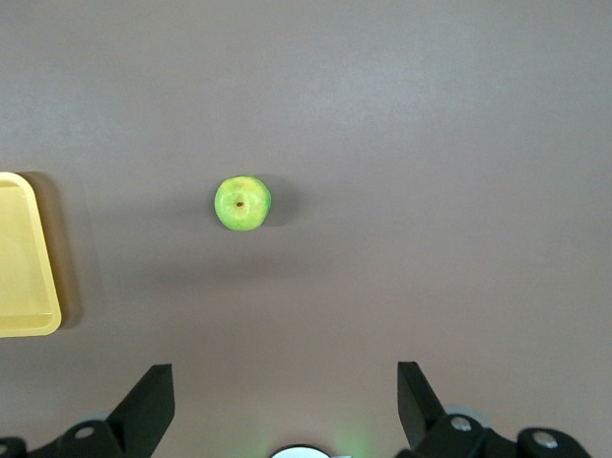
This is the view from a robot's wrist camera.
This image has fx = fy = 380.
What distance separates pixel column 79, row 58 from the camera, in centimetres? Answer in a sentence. Pixel column 79, row 58 appears at a camera distance of 55.0 cm.
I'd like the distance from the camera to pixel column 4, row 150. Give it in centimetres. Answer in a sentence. The camera is separated from pixel column 4, row 150 by 58.1 cm.
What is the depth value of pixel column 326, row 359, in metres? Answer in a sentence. Pixel column 326, row 359 sits 0.653 m from the camera.
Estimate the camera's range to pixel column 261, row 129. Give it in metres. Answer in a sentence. The z-distance from the camera to pixel column 261, row 129 is 0.568 m.
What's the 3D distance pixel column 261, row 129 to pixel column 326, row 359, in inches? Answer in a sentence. distance from pixel column 261, row 129 to pixel column 326, row 359 is roughly 15.5 in
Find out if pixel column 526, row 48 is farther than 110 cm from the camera Nope
